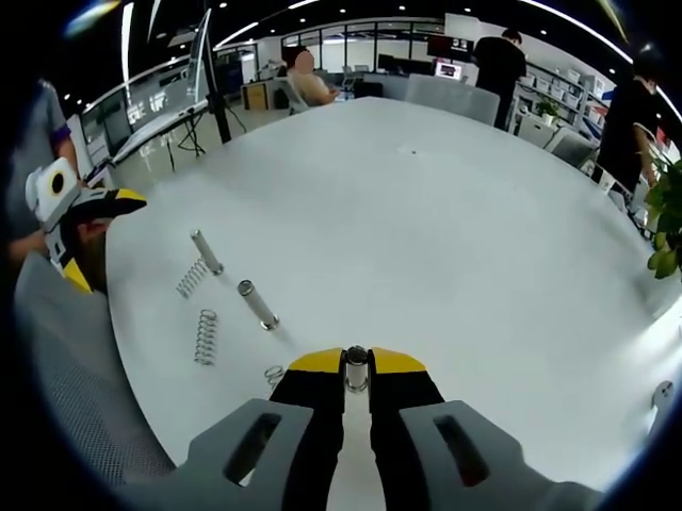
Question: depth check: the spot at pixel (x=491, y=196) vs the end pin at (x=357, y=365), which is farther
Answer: The spot at pixel (x=491, y=196) is further.

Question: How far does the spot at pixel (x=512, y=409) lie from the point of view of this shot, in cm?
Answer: Close to 11.6 cm.

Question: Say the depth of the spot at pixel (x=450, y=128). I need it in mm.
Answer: 600 mm or so.

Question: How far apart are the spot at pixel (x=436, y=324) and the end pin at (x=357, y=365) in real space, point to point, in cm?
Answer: Close to 10.0 cm.

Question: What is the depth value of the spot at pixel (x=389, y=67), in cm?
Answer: 387.1 cm.

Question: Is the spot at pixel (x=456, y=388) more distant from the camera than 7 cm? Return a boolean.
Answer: True

